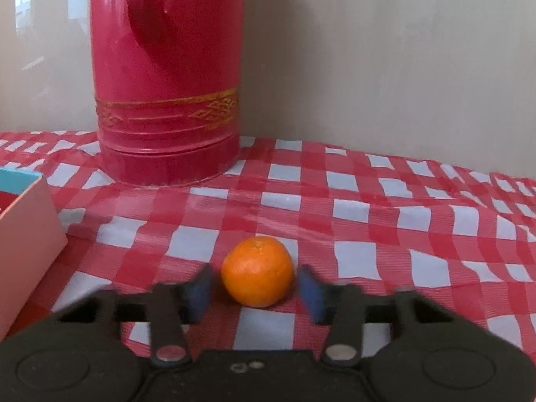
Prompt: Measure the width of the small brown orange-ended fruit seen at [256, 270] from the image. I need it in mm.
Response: 38 millimetres

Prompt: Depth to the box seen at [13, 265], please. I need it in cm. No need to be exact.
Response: 12 centimetres

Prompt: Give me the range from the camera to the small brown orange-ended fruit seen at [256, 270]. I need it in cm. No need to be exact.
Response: 14 centimetres

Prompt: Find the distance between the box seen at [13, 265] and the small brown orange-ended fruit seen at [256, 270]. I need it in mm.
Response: 144 millimetres

